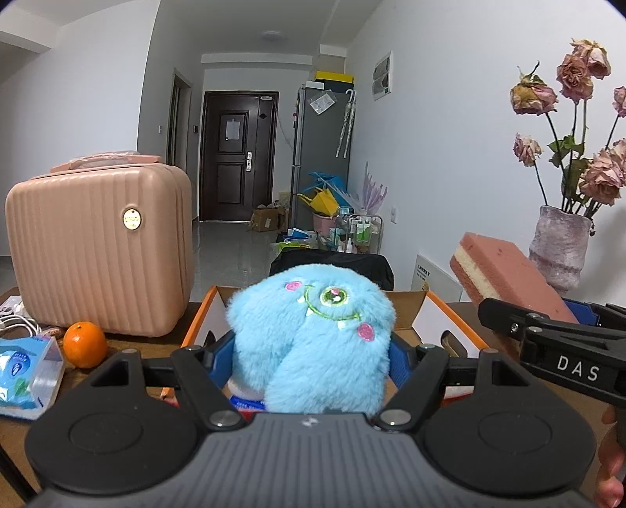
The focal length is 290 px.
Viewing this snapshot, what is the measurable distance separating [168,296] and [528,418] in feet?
1.242

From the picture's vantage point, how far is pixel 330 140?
9.030 feet

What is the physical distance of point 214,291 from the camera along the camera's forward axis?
0.380 metres

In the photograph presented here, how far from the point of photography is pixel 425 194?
4.620 ft

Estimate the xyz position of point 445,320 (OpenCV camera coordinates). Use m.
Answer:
(0.187, 0.083, 0.375)

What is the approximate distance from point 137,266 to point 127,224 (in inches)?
2.13

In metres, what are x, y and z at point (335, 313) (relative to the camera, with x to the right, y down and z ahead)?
(0.011, 0.023, 0.129)

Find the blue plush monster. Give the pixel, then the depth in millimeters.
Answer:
(313, 336), 123 millimeters

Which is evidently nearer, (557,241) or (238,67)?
(557,241)

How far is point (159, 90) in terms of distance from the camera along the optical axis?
228.2 cm

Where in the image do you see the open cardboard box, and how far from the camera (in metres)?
(438, 313), 0.394 metres

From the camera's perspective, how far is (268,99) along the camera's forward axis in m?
4.047

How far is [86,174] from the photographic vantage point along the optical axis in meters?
0.270

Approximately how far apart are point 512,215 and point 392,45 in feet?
5.424

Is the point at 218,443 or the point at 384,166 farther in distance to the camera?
the point at 384,166

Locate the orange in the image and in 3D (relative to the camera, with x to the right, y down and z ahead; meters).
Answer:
(85, 345), at (-0.275, 0.102, 0.266)

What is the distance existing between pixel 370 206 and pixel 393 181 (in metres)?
0.431

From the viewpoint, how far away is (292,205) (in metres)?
2.984

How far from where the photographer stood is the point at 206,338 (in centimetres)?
31.1

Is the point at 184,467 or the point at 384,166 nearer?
the point at 184,467
